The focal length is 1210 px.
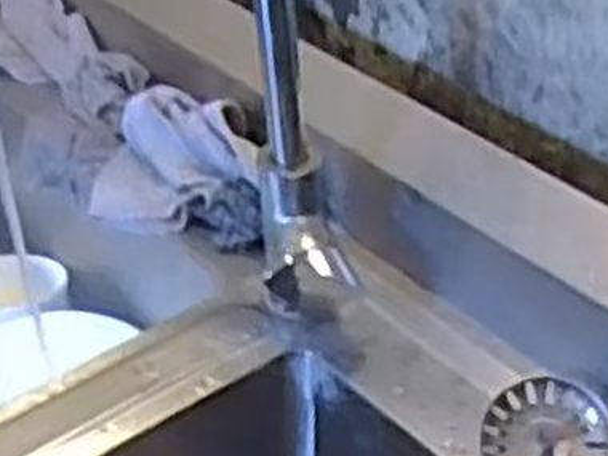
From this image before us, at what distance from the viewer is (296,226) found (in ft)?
2.576

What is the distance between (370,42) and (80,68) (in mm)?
272

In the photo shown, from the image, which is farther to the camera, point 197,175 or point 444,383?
point 197,175

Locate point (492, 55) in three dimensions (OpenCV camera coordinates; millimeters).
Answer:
(130, -119, 848)

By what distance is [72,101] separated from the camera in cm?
106.1

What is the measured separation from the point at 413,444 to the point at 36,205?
0.559 meters

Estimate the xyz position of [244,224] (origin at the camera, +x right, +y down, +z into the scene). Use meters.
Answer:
(-0.044, -0.002, 0.889)

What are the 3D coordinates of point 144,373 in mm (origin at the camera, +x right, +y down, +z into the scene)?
(-105, 96, 789)

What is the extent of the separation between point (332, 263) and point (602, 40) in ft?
0.716

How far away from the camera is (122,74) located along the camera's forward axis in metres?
1.038

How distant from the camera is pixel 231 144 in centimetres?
90.5

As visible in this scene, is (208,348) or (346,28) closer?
(208,348)

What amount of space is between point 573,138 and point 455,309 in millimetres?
138

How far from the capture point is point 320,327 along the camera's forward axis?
81.6 centimetres

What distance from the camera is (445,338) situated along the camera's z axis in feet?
2.704

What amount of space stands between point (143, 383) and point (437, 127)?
253mm

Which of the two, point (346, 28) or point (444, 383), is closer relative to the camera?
point (444, 383)

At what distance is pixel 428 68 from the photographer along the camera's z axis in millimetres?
908

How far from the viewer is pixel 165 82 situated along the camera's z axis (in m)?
1.012

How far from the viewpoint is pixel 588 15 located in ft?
2.516

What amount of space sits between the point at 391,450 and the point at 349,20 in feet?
1.137
